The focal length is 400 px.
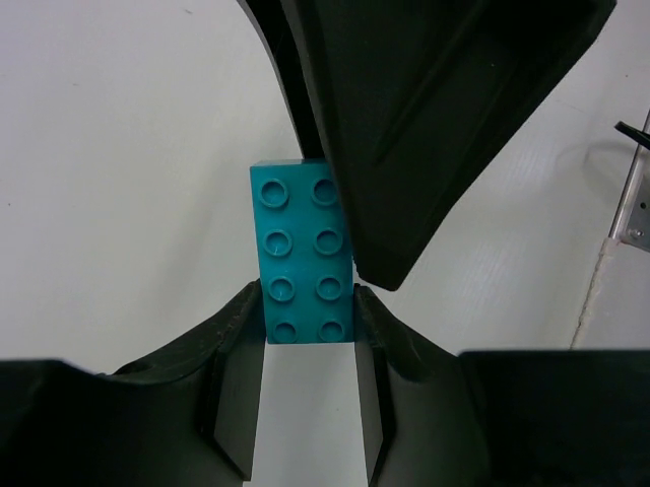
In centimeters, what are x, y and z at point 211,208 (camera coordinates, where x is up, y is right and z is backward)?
(3.4, -11.4, -38.6)

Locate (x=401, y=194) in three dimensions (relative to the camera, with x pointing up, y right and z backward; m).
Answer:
(0.012, 0.018, -0.100)

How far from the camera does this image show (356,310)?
129 mm

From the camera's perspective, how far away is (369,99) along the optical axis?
0.090 meters

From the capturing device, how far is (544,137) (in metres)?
0.403

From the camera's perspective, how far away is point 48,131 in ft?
1.278

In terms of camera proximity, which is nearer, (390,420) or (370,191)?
(390,420)

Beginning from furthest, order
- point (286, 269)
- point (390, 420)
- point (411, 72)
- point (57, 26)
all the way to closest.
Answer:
1. point (57, 26)
2. point (286, 269)
3. point (411, 72)
4. point (390, 420)

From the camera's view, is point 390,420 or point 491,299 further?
point 491,299

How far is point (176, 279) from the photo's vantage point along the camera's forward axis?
1.243 feet

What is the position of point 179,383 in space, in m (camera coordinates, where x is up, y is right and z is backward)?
(-0.021, -0.023, -0.061)

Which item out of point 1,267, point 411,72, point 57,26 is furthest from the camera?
point 57,26

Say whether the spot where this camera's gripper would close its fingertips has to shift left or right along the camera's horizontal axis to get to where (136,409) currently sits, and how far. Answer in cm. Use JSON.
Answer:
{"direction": "left", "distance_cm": 1.7}

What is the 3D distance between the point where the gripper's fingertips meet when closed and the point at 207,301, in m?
0.255

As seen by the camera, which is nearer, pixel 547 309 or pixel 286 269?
pixel 286 269

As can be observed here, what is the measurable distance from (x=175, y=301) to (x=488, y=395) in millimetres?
380

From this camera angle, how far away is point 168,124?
1.291 feet

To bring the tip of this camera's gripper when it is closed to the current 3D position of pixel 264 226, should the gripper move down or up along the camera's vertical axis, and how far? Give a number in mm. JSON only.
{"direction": "up", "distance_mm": 24}

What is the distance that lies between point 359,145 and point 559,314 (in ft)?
1.234

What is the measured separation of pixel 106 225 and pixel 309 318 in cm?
32.5

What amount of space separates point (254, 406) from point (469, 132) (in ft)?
0.319

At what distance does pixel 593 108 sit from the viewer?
0.408m

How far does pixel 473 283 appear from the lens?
38.7 cm

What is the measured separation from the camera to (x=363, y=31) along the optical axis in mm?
85

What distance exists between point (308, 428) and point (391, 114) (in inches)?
13.57

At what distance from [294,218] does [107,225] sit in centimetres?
32.6

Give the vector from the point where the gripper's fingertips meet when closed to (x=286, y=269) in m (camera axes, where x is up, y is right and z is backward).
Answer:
(0.010, -0.007, 0.018)
